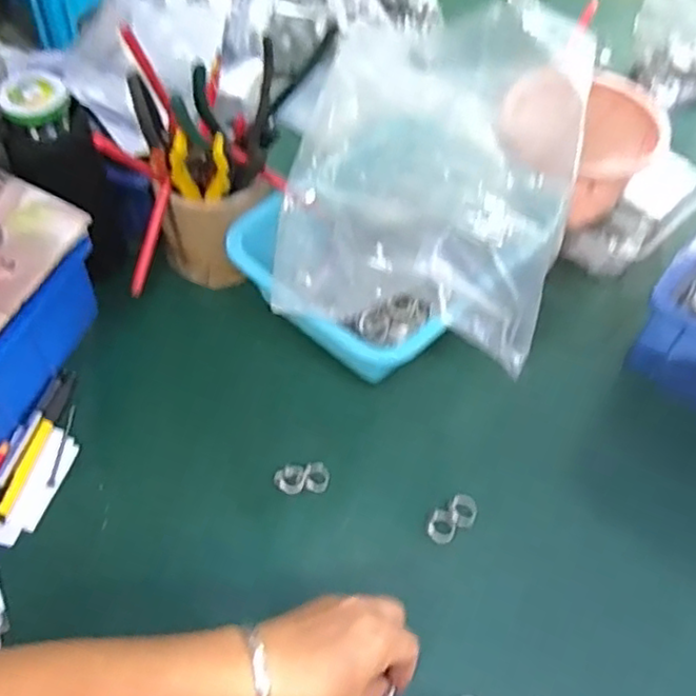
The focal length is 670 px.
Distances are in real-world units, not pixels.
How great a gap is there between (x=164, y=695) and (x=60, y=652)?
0.059 metres

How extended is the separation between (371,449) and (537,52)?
0.359 m

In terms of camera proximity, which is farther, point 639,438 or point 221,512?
point 639,438

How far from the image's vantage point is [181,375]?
0.563 m

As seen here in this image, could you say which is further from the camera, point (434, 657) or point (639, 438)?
point (639, 438)

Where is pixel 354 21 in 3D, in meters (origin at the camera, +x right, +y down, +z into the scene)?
(0.005, -0.359, 0.801)

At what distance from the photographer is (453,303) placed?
1.705 feet

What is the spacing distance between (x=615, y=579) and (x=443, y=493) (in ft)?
0.471

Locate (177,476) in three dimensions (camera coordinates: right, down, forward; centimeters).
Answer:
(-13.3, 10.1, 50.2)

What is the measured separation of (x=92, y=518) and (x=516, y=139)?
48.0cm

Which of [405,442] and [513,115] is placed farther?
[513,115]

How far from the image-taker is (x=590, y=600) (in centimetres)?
48.5

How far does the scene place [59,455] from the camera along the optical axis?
0.505 m

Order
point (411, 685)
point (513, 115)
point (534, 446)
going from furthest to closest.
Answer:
point (513, 115) > point (534, 446) > point (411, 685)

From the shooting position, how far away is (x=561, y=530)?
20.00 inches

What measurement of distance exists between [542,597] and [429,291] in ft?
0.805

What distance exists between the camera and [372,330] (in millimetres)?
579

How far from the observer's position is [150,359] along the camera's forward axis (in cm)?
57.2

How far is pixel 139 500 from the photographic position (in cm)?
48.6

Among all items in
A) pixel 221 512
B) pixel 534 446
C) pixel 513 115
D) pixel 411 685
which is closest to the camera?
pixel 411 685

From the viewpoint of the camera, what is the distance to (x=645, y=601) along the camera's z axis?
0.484 metres

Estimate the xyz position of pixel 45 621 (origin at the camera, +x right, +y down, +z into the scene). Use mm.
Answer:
(-207, 188, 425)

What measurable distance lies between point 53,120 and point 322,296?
0.237 m
